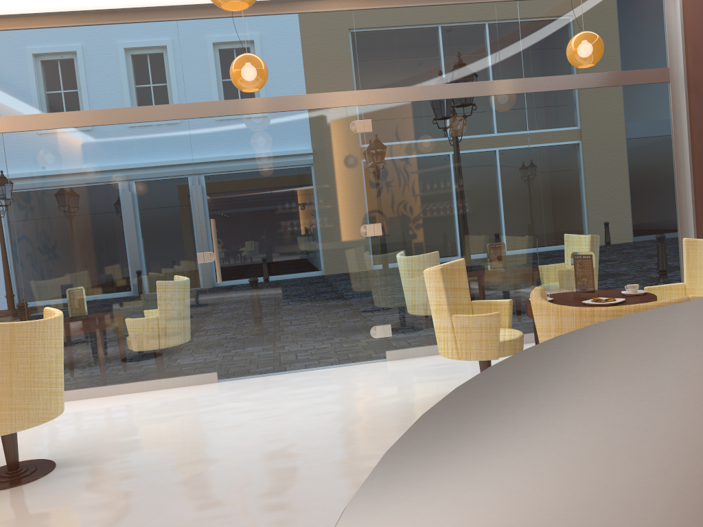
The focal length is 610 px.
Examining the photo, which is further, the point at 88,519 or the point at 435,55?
the point at 435,55

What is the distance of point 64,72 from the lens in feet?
18.1

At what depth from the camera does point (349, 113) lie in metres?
5.83

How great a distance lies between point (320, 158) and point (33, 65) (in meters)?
2.70

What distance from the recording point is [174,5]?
18.1 ft

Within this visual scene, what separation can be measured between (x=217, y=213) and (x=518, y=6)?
356 centimetres

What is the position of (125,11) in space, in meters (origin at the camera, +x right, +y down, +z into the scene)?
(-2.06, -2.29, 5.53)

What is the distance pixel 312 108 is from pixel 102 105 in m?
1.91

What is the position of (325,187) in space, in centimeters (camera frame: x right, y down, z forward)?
(-25, -73, 584)

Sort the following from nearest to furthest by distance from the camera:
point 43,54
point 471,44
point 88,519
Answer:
point 88,519 → point 43,54 → point 471,44

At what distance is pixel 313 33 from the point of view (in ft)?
18.9

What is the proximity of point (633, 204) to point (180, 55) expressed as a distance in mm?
4688

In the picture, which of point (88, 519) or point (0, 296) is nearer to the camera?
point (88, 519)

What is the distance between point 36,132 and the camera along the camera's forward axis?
5501mm

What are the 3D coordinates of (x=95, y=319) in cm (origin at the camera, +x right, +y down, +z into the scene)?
(-237, 52, 565)

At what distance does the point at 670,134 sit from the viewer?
624cm

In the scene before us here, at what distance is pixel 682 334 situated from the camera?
1.16 meters

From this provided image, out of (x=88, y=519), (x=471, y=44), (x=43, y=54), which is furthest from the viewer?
(x=471, y=44)

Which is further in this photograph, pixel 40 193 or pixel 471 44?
pixel 471 44

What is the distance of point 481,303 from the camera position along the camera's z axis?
15.8ft

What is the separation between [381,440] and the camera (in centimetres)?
383

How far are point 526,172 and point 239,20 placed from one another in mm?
3126

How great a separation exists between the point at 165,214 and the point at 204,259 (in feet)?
1.81
